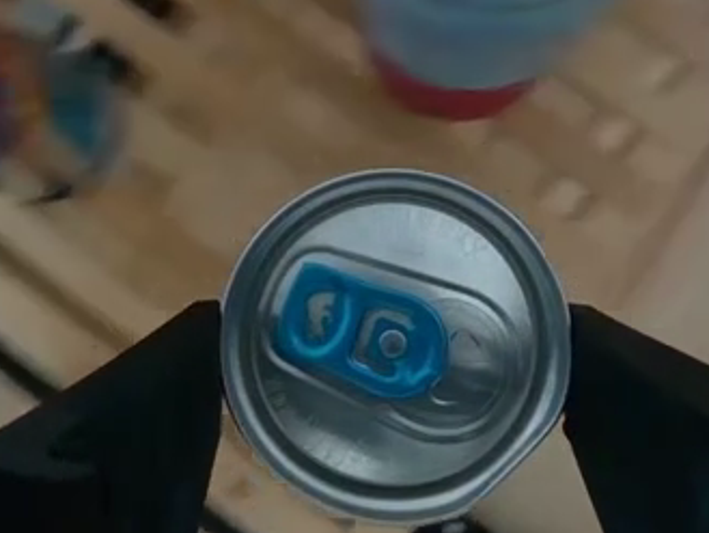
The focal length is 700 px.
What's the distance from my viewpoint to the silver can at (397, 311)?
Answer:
10 cm
